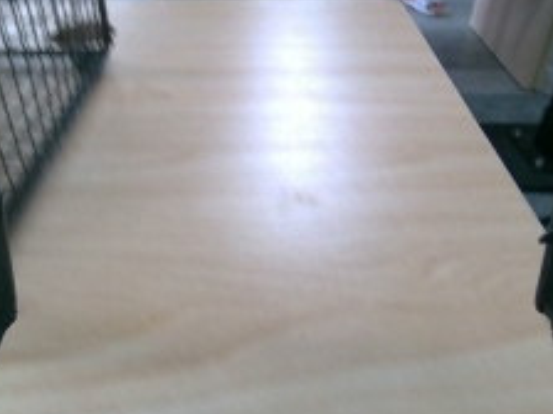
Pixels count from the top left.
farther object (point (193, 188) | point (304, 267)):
Point (193, 188)
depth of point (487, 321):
0.192m
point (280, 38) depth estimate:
0.385m
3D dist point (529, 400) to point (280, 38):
0.290m
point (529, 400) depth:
0.170m
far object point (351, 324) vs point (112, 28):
Point (112, 28)
